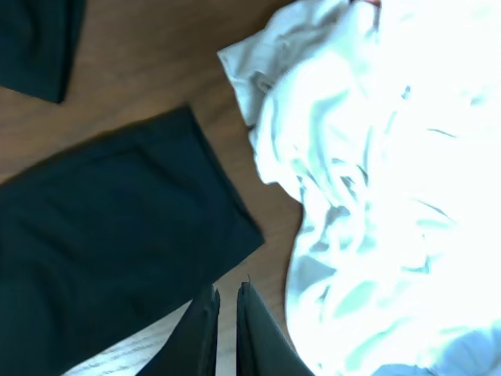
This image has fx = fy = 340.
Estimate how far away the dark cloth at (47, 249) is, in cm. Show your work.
Actual size ≈ 14.2 cm
Endpoints: (9, 181), (103, 349)
Apparent size = sqrt((103 - 9)^2 + (349 - 181)^2) = 193 px
Depth = focal length * actual size / apparent size = 340 * 14.2 / 193 = 25.0 cm
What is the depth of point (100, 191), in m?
0.255
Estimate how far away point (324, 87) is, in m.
0.222
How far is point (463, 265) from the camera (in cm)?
25.9
